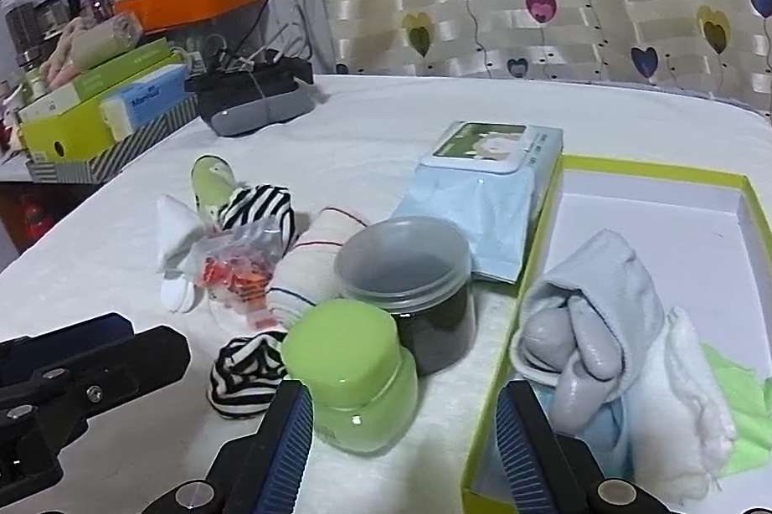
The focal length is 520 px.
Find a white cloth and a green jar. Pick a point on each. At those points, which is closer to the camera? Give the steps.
White cloth: pixel (679, 419), depth ≈ 17.4 cm
Green jar: pixel (344, 352), depth ≈ 21.3 cm
Compare the depths: 17.4 < 21.3
Closer: white cloth
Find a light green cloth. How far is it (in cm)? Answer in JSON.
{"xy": [753, 404], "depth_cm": 19.2}
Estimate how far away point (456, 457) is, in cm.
22.7
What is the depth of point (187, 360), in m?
0.160
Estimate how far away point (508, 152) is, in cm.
31.4
